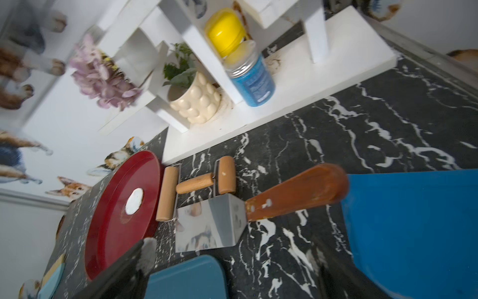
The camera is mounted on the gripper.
**Question:** Give the along-axis distance from the fingertip plane to the wooden roller near (197, 186).
**Answer:** 18.9 cm from the fingertips.

**Question:** By how much, and which way, is the wooden roller near (197, 186) off to the side of the gripper?
**Answer:** Approximately 6.7 cm left.

